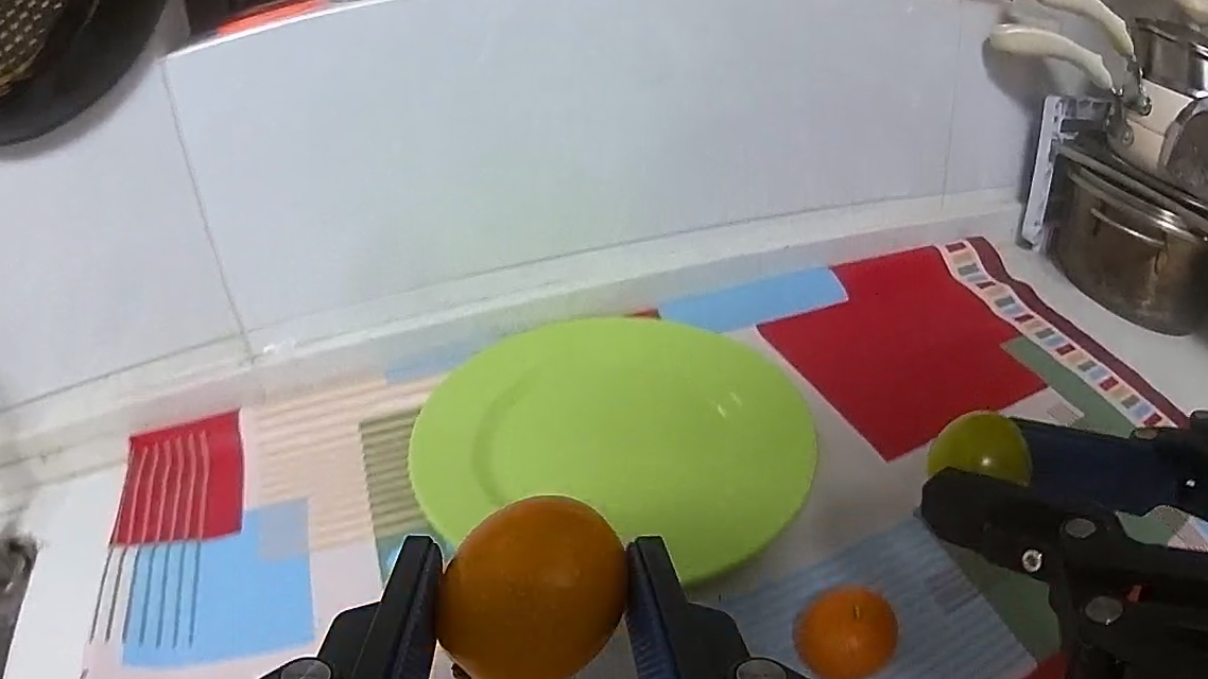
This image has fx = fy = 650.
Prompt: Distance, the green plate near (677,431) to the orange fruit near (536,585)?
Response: Somewhere around 10.7 inches.

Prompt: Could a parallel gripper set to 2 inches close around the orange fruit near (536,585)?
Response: yes

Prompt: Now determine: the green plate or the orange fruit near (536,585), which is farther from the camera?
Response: Probably the green plate.

